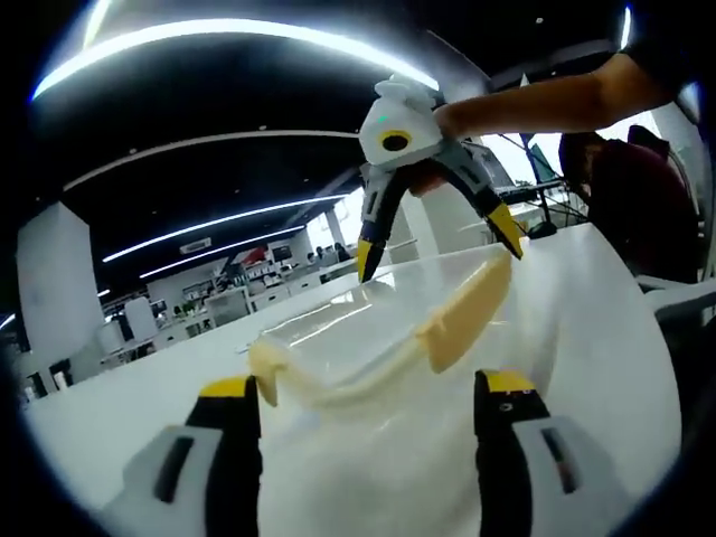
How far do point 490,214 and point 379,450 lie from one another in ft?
0.66

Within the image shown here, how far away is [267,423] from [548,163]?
5.417 ft

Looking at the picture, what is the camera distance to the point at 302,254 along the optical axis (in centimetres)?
560.5

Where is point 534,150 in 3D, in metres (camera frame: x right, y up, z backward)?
(1.090, 0.740, -1.064)

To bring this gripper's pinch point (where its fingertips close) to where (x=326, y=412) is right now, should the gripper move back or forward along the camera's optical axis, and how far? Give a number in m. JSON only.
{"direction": "forward", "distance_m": 0.044}

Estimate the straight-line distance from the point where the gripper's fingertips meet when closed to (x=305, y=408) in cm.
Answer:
10.6

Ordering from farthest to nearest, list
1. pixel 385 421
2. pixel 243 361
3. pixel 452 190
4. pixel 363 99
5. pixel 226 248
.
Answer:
pixel 226 248 → pixel 452 190 → pixel 363 99 → pixel 243 361 → pixel 385 421

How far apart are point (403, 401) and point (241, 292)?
219.8cm

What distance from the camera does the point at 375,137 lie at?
0.631 feet

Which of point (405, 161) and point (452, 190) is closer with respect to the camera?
point (405, 161)

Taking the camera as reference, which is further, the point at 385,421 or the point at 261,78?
the point at 261,78

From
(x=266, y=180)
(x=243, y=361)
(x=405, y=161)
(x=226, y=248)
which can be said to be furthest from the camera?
(x=226, y=248)

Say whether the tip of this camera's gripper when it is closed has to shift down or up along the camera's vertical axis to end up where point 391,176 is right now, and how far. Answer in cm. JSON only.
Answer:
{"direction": "up", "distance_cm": 15.0}

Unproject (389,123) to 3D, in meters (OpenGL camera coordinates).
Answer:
(0.024, 0.127, -0.180)

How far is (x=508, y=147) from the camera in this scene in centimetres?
342.1

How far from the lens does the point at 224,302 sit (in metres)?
1.90

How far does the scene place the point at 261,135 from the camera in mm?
2663

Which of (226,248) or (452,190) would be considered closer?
(452,190)

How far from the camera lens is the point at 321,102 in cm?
248.4

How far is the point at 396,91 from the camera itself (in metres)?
0.17

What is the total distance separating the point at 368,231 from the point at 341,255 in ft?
17.26

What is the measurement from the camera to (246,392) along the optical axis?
8.2cm

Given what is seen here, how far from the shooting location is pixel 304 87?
6.867 feet

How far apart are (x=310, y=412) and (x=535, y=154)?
1.68m

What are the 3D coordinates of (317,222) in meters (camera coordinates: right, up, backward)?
(-1.098, 1.079, -5.537)

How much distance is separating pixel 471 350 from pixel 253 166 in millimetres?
4015

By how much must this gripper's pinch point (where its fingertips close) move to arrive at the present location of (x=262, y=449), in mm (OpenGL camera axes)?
(-75, -90, -4)
